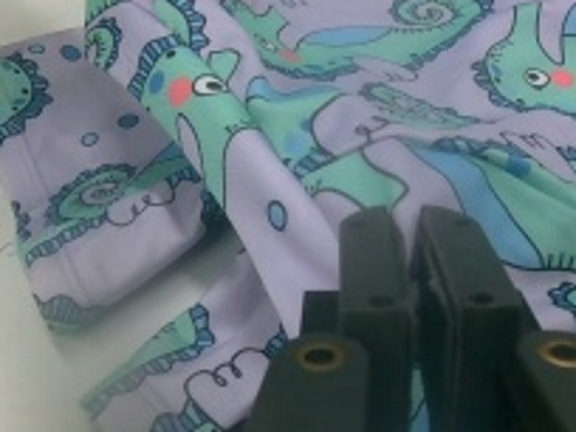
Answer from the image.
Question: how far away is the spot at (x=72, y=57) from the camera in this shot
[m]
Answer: 0.277m

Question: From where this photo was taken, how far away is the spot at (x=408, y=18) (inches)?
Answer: 8.7in

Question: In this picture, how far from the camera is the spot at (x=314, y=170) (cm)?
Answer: 16.4cm

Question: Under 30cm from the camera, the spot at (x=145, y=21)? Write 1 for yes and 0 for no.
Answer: 1

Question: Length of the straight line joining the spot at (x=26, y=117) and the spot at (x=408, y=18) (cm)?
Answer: 15.2cm

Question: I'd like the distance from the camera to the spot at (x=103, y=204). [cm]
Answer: 21.0cm

